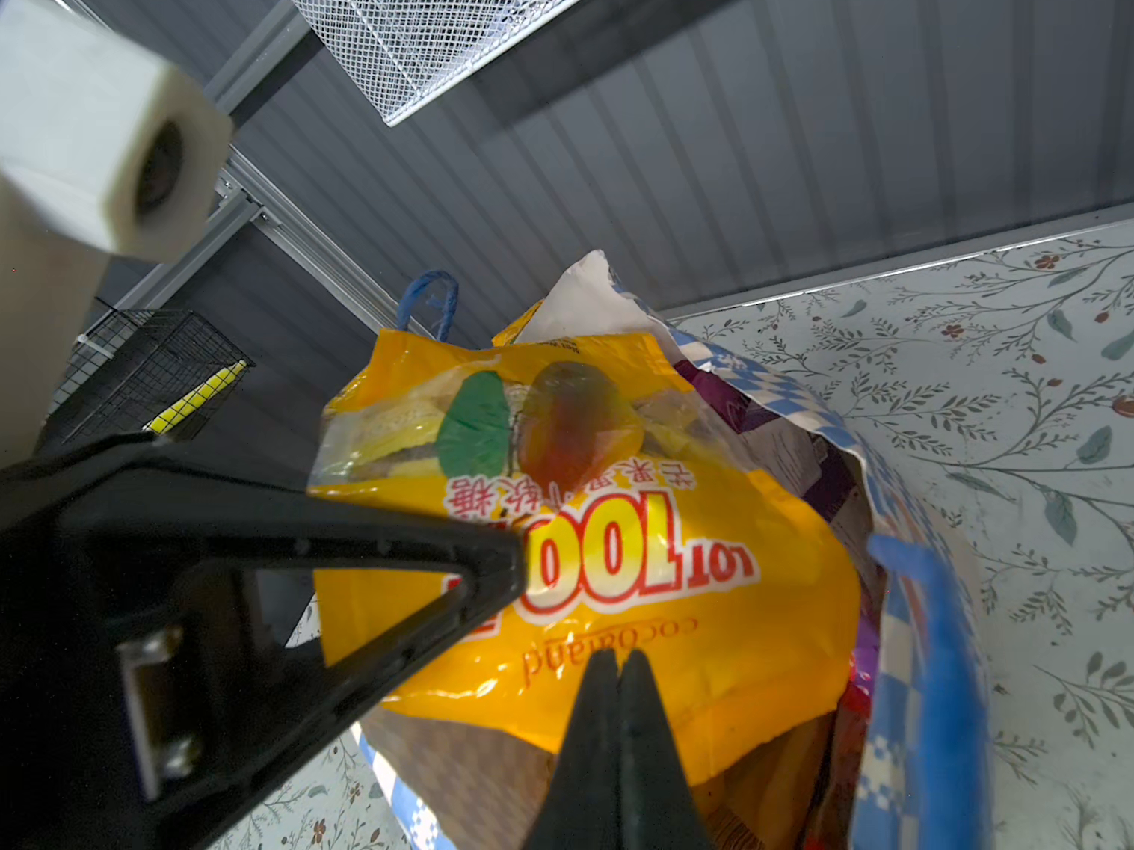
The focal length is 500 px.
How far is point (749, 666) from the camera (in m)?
0.12
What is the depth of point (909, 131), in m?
0.45
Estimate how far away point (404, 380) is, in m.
0.16
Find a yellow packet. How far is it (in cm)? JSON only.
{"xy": [558, 440], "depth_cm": 13.9}
